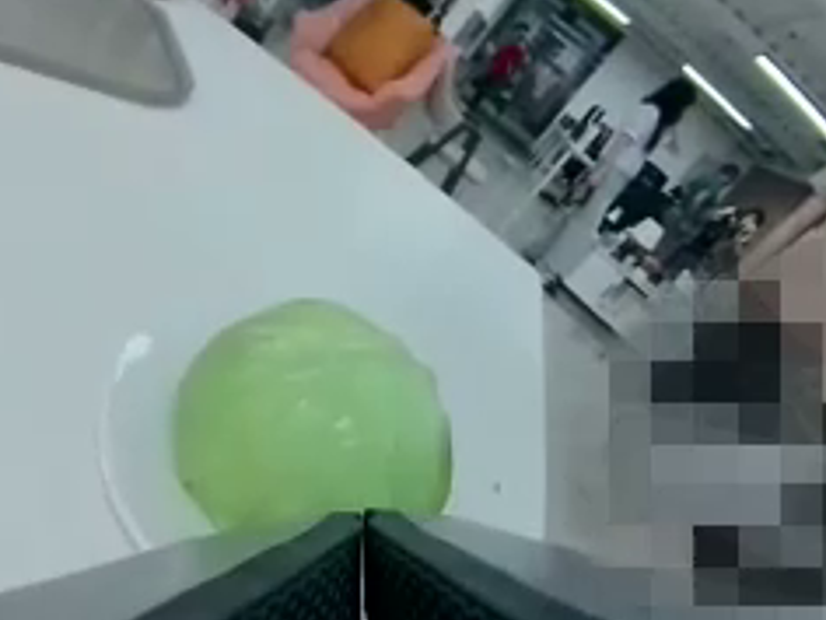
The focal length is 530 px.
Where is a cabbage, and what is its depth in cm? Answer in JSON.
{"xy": [302, 411], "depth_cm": 14.7}
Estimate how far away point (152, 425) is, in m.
0.17
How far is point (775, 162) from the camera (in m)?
4.49
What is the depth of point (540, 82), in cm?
484.5
